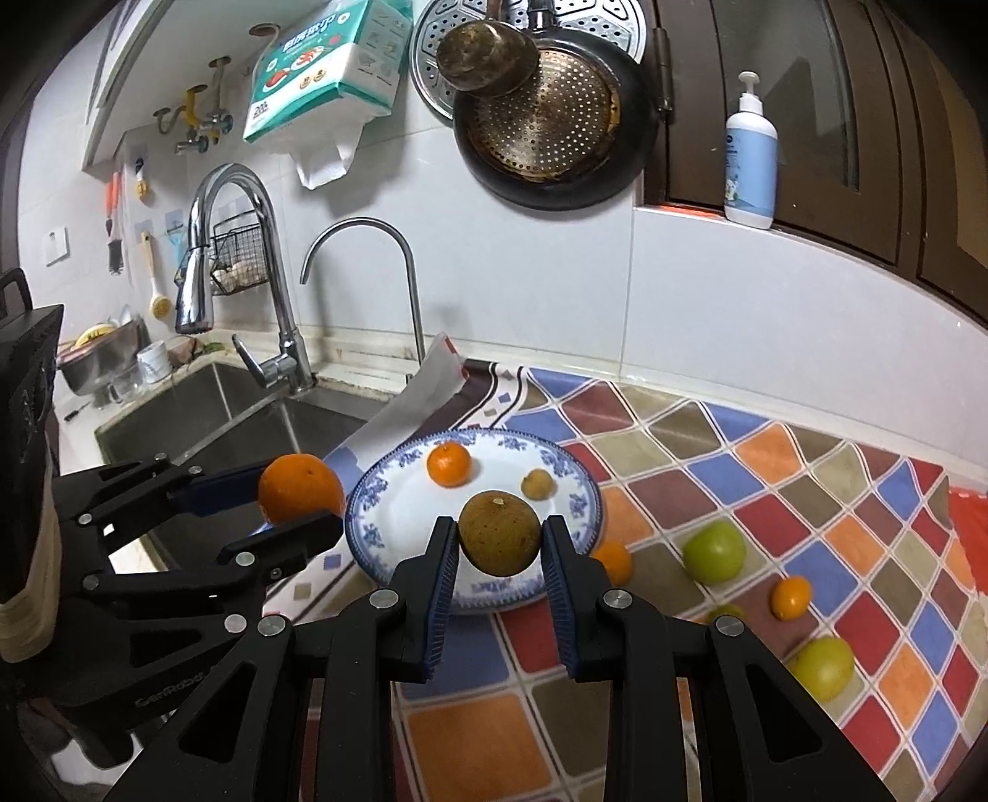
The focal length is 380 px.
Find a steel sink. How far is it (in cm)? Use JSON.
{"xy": [247, 408], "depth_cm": 55.1}
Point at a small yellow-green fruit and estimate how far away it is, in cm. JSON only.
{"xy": [536, 483], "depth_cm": 32.7}
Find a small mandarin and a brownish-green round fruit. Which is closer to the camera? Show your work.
Small mandarin: at (449, 463), depth ≈ 33.8 cm
Brownish-green round fruit: at (499, 534), depth ≈ 11.1 cm
Depths: 11.1 < 33.8
Closer: brownish-green round fruit
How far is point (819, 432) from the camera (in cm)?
33.4
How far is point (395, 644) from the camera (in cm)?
6.8
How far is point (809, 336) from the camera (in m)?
0.315
